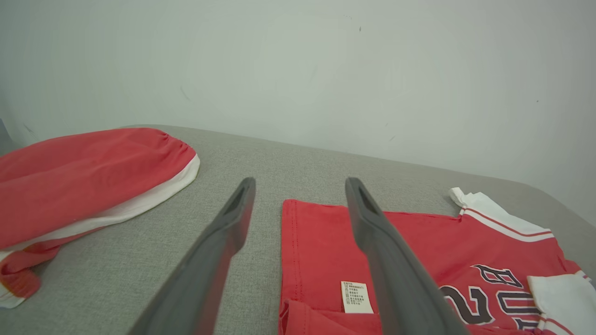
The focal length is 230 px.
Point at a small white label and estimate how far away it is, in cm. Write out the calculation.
Pixel: (355, 292)
Edges: (342, 299), (368, 295)
Span in pixels = √((368 − 342)² + (299 − 295)²) = 26 px
Actual span ≈ 2.5 cm
Depth = focal length × actual span ÷ span in pixels = 230 × 2.5 ÷ 26 = 22.1 cm
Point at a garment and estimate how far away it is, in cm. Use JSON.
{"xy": [481, 249], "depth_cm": 27.9}
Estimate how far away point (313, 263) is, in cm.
22.4
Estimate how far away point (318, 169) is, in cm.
38.3
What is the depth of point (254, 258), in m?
0.220
